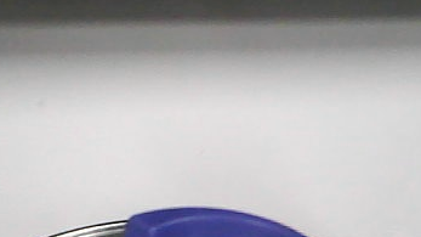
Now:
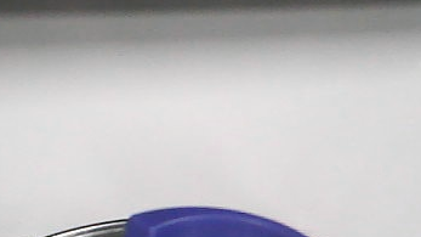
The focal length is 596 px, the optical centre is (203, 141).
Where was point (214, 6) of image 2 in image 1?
[318, 15]
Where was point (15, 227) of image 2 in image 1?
hidden
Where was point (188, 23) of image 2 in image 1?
[292, 32]
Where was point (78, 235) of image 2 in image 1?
moved
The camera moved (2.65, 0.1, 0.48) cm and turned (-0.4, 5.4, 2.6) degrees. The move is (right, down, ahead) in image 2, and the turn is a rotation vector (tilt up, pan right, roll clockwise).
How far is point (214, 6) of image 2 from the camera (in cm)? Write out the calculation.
Same point in image 1: (318, 15)
Lens distortion: small
Without the rotation = (318, 15) rotated by (0.4, -5.4, -2.6) degrees = (255, 9)
Parallax in x = 255 - 214 = 41 px
Pixels from centre = 255 - 203 = 52 px
Depth = (focal length * move right - pixels from centre * move ahead) / parallax = (596 * 2.65 - 52 * 0.48) / 41 = (1579.4 - 24.96) / 41 = 1554.44 / 41 = 37.9 cm
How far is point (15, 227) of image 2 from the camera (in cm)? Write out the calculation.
Same point in image 1: hidden, so can't triangulate
Depth by eye: about 38.9 cm
